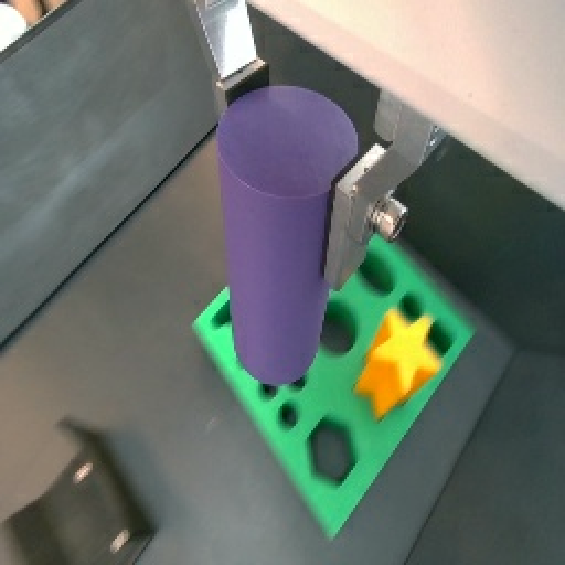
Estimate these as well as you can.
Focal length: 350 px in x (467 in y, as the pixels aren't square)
Find the distance between pixel <129, 457> and the camera. Tell me briefly.
Its depth is about 41.1 centimetres.
Tell me the distance from the viewpoint to pixel <424, 290>. Tell me briefly.
Roughly 40.7 centimetres from the viewpoint.
If you measured straight from pixel <305, 67> to pixel <515, 343> with a ruler, what would you get? Tell me briefly.
Roughly 38.3 centimetres.
Has pixel <27, 444> got more than 20 centimetres of space between it and the camera? Yes or no?
yes
Quick one: depth of pixel <515, 343>? Tell me briefly.
The depth is 42.4 centimetres.
Compared with pixel <305, 67>, is pixel <206, 334> farther from the camera? Yes or no?
no
Let me know the depth of pixel <310, 60>. Tell me briefly.
Roughly 46.4 centimetres from the viewpoint.
